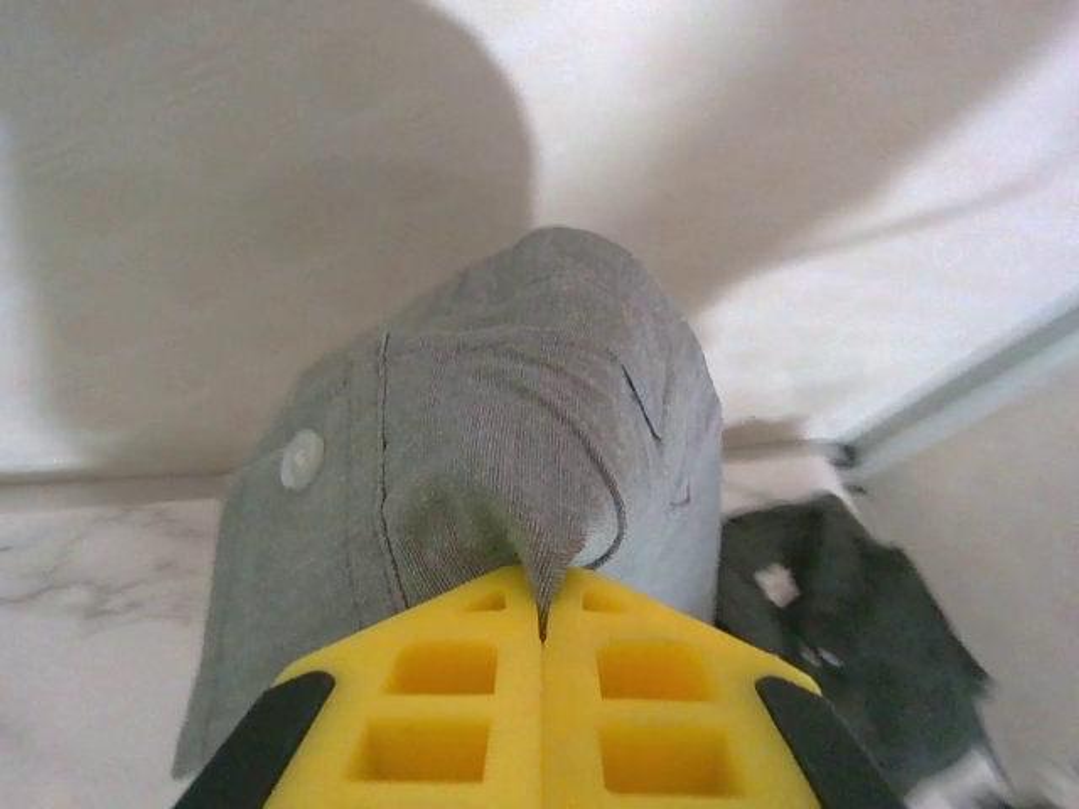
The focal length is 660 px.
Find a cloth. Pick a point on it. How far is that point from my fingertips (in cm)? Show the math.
Where the fingertips would meet: at (543, 607), depth: about 9.5 cm
Cloth: at (837, 602), depth: about 50.2 cm
Ahead = object depth - fingertip depth = 50.2 - 9.5 = 40.7 cm
Right of the fingertips: about 22.8 cm
Down from the fingertips: about 12.4 cm
Straight-line distance = sqrt(ahead^2 + right^2 + down^2) = sqrt(40.7^2 + 22.8^2 + 12.4^2) = 48.3 cm
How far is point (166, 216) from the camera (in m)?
0.214
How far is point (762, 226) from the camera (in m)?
0.320
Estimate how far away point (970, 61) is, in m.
0.262
